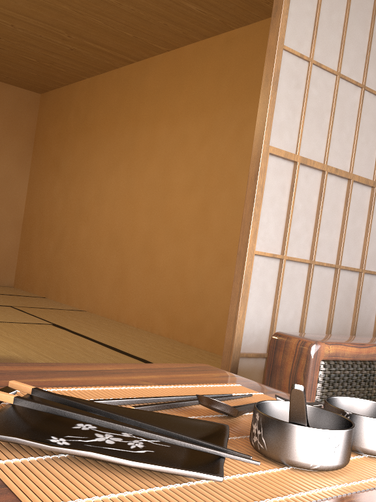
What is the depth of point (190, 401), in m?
0.614
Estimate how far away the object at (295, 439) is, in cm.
49.0
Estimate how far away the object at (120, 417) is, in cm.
47.0
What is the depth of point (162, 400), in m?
0.608
